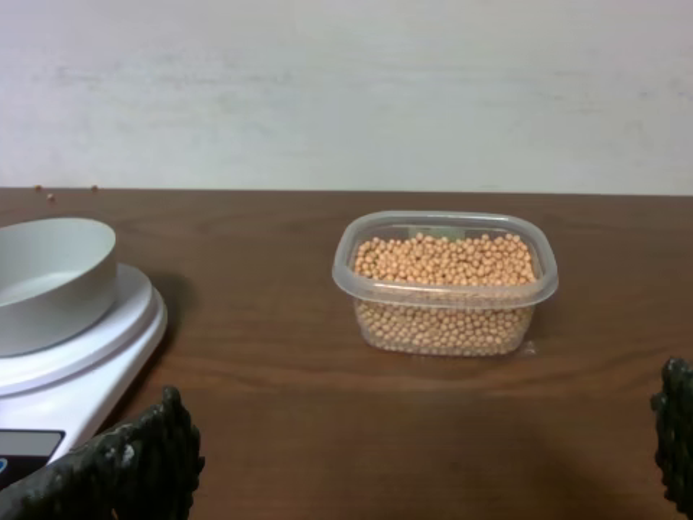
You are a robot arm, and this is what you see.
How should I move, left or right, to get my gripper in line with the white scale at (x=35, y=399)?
My answer: left.
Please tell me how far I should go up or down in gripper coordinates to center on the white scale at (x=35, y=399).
It's 12.7 cm down.
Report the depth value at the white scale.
28.6 cm from the camera.
